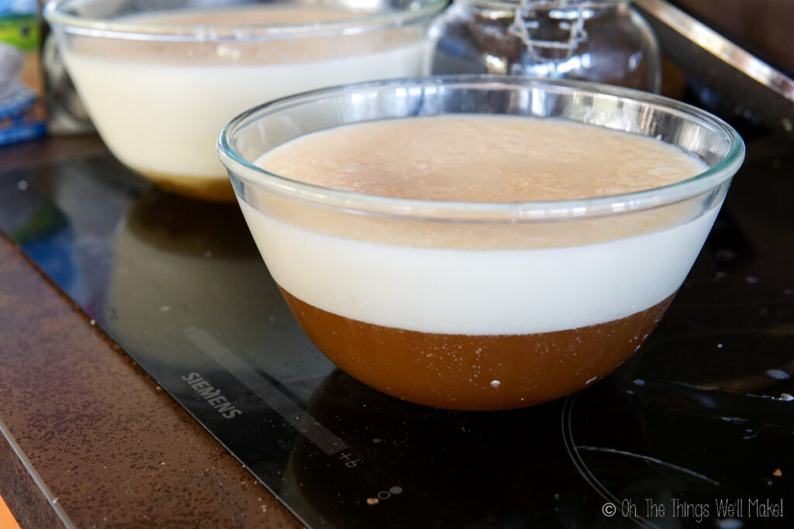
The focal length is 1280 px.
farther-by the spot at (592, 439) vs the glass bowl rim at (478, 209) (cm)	8.2
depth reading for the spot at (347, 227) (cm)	52.0
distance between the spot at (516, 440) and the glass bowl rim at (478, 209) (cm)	13.0
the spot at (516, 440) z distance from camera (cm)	57.2
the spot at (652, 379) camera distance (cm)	62.7
